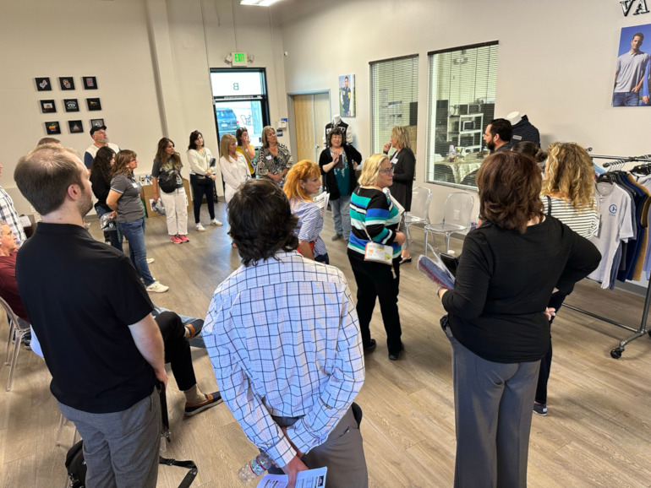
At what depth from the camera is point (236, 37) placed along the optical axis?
31.1ft

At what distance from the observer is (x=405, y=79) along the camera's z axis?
6781mm

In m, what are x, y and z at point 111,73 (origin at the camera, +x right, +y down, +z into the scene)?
(-4.23, -3.38, 8.44)

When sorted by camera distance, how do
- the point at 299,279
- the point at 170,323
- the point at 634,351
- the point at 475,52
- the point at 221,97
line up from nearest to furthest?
1. the point at 299,279
2. the point at 170,323
3. the point at 634,351
4. the point at 475,52
5. the point at 221,97

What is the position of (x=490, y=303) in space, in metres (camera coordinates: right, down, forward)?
(0.64, 0.23, 1.66)

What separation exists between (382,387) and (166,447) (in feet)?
4.82

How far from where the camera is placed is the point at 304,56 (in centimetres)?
930

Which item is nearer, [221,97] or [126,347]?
[126,347]

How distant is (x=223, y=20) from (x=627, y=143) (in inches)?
322

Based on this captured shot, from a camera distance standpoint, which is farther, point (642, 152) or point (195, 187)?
point (195, 187)

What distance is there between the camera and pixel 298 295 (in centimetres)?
128

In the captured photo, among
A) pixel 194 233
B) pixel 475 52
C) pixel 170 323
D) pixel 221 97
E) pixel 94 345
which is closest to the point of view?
pixel 94 345

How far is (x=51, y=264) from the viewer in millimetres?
1437

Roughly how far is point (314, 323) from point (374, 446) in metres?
1.59

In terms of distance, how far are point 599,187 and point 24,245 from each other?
3678mm

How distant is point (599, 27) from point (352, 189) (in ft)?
10.7

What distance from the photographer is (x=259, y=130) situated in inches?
407

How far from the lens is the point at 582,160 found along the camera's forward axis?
2480mm

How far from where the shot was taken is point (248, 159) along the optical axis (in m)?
6.66

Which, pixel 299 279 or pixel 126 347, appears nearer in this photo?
pixel 299 279

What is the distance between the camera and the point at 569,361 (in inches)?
128

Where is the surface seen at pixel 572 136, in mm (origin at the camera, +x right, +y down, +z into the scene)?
(2667, -1163, 4609)

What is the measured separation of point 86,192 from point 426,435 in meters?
2.26
